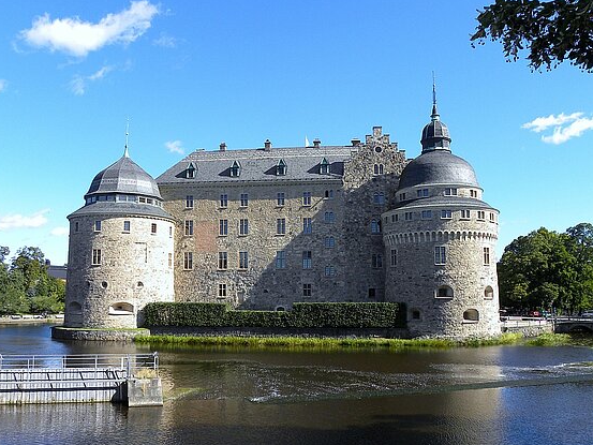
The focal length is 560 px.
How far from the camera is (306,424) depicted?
660 inches

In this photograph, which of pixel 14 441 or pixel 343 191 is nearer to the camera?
pixel 14 441

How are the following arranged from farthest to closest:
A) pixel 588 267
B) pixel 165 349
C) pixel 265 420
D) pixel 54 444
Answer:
1. pixel 588 267
2. pixel 165 349
3. pixel 265 420
4. pixel 54 444

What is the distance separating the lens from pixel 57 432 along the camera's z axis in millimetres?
15643

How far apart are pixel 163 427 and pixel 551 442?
10836 millimetres

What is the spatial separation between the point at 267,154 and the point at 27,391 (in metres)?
37.2

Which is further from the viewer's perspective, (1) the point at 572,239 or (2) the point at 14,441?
(1) the point at 572,239

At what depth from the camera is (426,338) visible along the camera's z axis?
41.5 m

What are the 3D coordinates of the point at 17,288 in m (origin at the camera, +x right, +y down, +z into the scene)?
(-38.53, 9.18, 76.98)

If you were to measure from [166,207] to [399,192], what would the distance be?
70.3 feet

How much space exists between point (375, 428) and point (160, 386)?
762cm

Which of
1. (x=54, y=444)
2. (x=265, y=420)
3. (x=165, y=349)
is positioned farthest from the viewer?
(x=165, y=349)

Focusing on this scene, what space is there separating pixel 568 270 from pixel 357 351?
101 feet

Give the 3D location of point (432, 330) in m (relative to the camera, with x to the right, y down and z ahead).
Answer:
(10.11, 8.04, 41.54)

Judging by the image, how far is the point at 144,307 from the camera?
45489mm

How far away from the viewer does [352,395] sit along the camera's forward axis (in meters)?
21.2

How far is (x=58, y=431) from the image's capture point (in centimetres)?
1574

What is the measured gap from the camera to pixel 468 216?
42.4m

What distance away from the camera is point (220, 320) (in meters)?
43.6

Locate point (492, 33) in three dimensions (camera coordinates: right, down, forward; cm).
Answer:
(379, -364, 1081)

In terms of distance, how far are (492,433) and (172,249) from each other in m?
37.9

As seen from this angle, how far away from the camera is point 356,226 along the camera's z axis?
48838 mm

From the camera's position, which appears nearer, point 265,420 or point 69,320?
point 265,420
